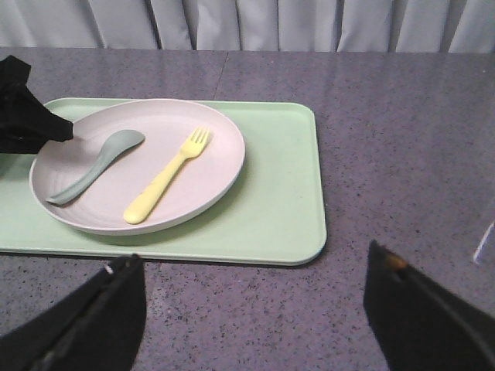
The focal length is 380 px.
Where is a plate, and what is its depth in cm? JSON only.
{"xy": [165, 121], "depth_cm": 49.5}
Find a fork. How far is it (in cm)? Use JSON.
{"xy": [145, 202], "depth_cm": 38.5}
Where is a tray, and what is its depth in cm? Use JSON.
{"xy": [268, 219], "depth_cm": 37.6}
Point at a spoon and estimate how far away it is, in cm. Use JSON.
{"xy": [121, 141], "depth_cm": 45.3}
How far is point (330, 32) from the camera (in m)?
0.671
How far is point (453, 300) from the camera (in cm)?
8.3
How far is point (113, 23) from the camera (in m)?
0.685
